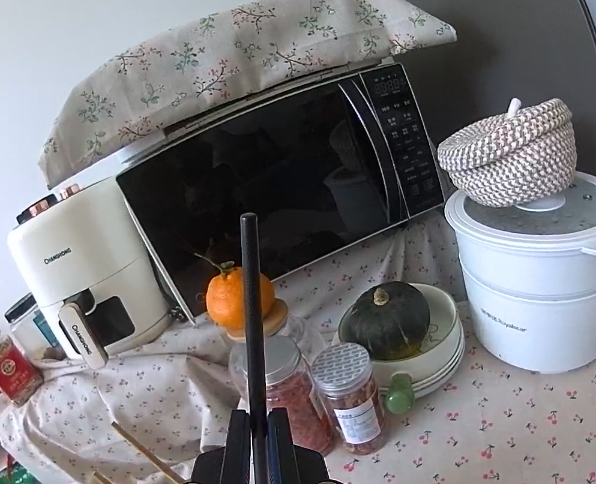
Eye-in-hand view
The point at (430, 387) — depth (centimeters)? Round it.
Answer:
38 centimeters from the camera.
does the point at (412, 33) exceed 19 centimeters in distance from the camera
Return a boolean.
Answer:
true
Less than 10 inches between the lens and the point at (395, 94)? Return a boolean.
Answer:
false
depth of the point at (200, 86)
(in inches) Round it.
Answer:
Somewhere near 17 inches.
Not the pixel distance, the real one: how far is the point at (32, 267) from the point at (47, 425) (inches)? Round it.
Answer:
Roughly 12 inches.
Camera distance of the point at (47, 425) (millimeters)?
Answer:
The camera is 494 millimeters from the point at (47, 425).
